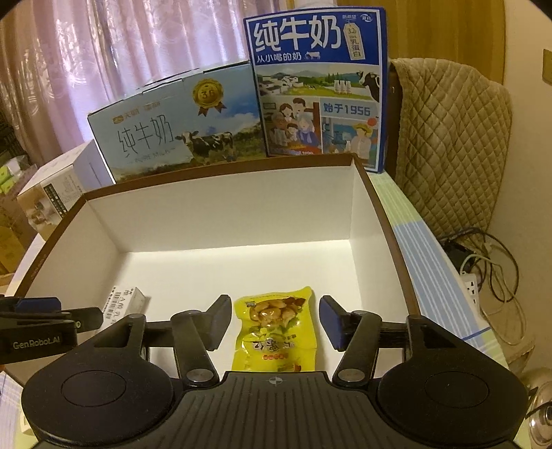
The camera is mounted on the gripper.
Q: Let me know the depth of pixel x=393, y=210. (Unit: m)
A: 0.340 meters
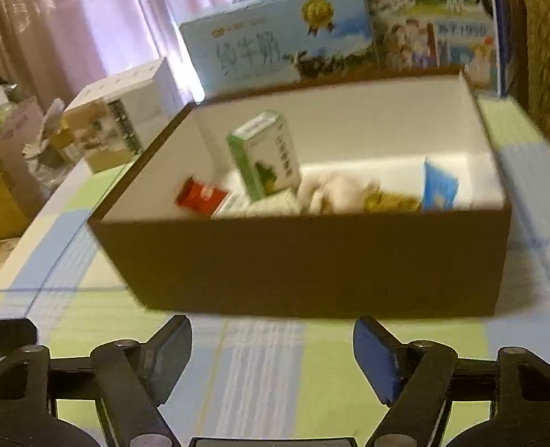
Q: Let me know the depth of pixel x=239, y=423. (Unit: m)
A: 0.291 meters
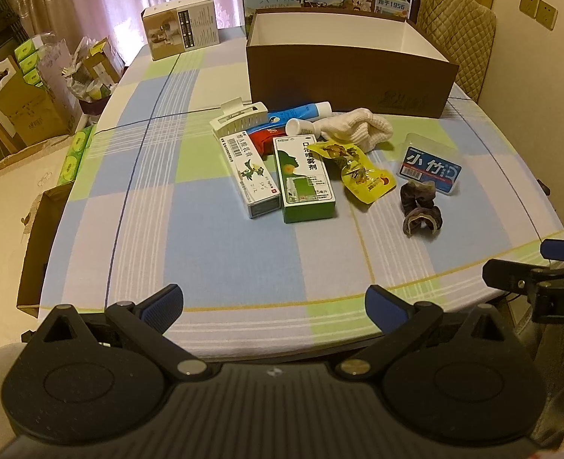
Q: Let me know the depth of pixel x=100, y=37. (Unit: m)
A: 1.106 meters
